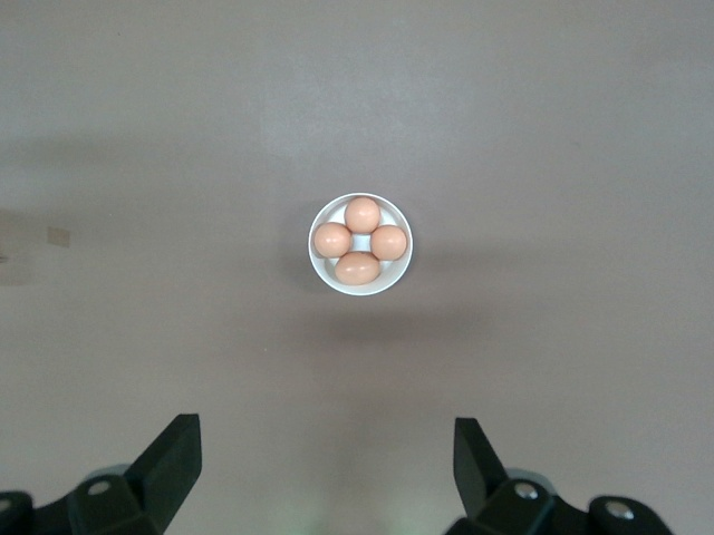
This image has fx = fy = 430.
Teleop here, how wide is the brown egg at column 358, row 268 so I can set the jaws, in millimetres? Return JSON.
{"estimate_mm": 53}
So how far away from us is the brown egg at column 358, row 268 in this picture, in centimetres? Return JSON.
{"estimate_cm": 50.4}
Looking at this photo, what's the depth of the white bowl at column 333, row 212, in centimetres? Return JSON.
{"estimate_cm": 52.0}
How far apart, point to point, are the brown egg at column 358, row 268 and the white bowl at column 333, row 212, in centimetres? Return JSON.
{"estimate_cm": 7.5}
